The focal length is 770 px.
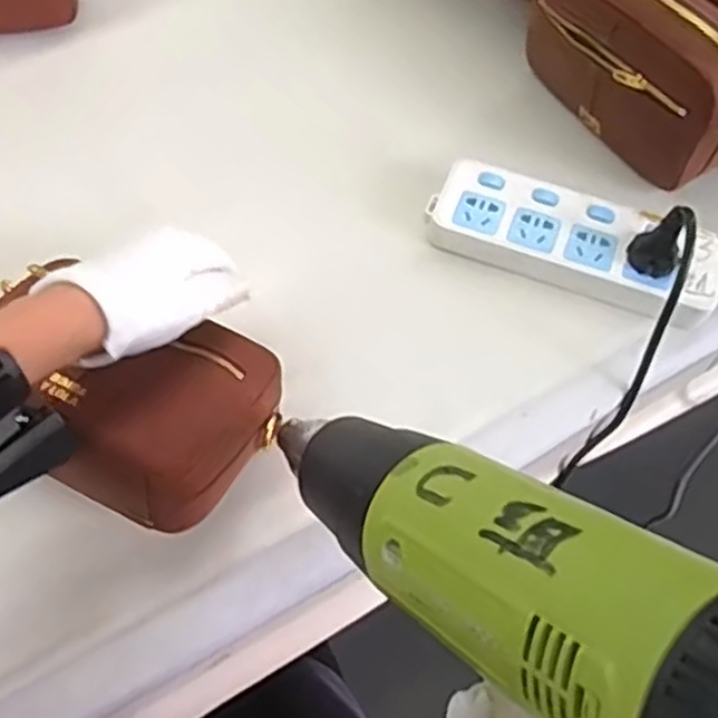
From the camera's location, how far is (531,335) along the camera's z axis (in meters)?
0.559

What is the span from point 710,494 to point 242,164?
3.036ft

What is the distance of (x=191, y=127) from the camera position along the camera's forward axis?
2.090ft

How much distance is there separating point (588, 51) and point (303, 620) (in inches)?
18.48

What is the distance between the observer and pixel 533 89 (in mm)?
698

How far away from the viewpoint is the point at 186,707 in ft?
1.771

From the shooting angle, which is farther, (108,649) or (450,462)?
(108,649)

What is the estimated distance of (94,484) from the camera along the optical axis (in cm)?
40.7

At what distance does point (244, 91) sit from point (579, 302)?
337mm

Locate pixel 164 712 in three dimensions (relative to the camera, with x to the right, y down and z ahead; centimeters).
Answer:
(-13.4, 24.2, 53.3)

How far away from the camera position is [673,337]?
1.782 ft

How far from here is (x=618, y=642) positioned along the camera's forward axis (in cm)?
21.5

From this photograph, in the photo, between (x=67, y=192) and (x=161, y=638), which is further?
(x=67, y=192)

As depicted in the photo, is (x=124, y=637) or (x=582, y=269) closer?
(x=124, y=637)

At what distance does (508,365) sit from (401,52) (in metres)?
0.333

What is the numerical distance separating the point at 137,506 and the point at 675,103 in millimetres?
440

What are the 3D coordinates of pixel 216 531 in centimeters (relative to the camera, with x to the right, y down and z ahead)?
(-8.7, 10.5, 47.1)

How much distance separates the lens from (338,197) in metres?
0.609

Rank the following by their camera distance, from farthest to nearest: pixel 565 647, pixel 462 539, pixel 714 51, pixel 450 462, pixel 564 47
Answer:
pixel 564 47 > pixel 714 51 > pixel 450 462 > pixel 462 539 > pixel 565 647

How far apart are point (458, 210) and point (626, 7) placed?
0.604ft

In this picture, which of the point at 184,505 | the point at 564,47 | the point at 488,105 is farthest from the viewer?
the point at 488,105

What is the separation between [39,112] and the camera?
2.147ft

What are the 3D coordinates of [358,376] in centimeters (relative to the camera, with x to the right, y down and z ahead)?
(-0.1, 1.3, 57.3)
